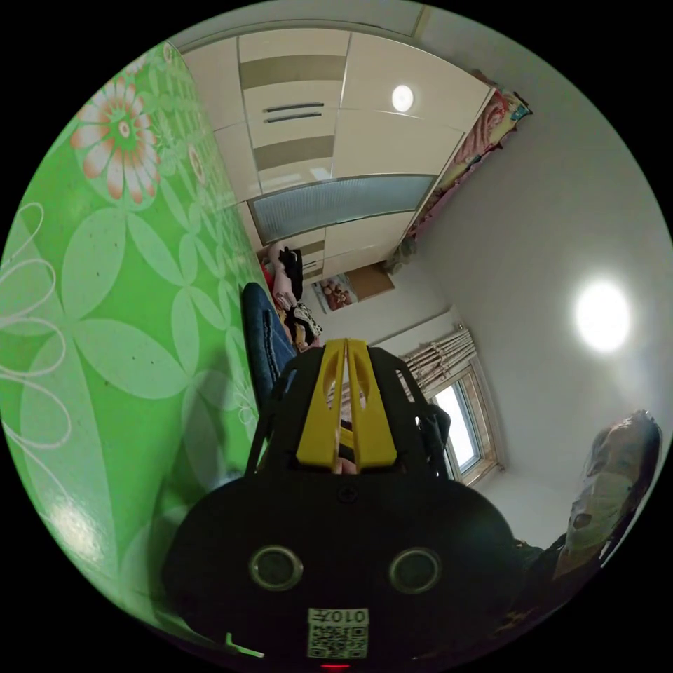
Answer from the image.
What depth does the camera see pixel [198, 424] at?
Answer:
0.138 metres
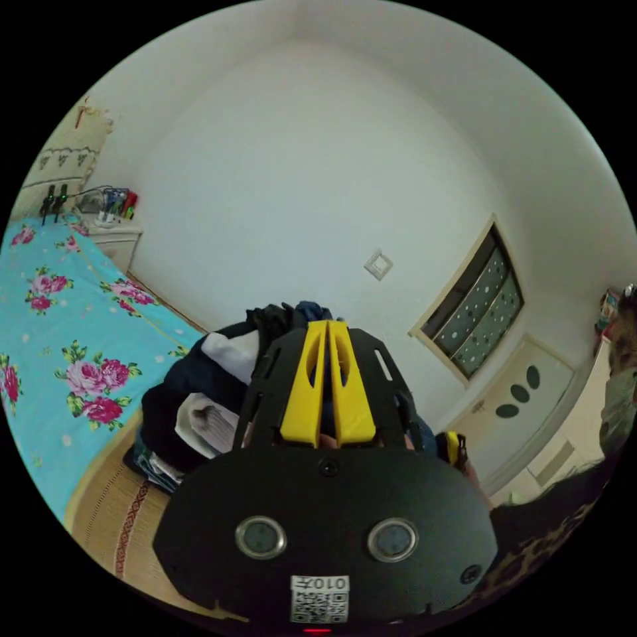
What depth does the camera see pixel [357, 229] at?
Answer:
1.435 metres
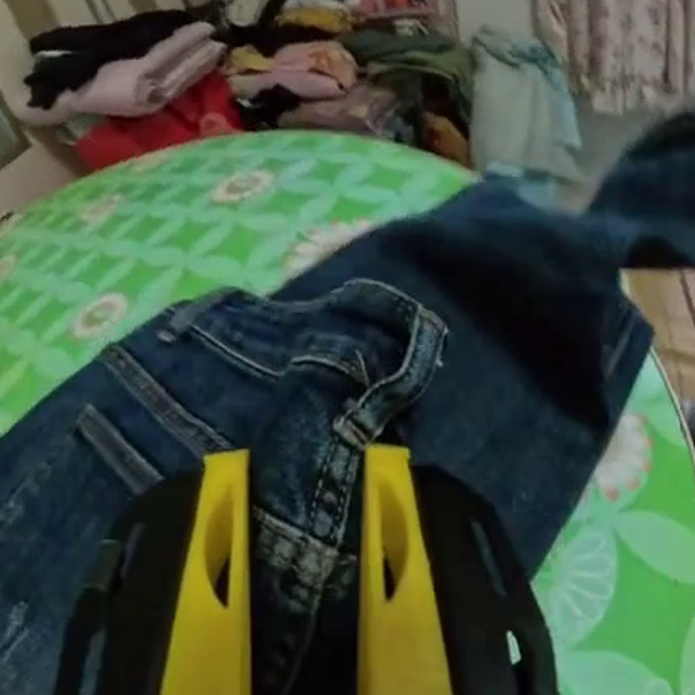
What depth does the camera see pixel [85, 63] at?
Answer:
1.261 metres
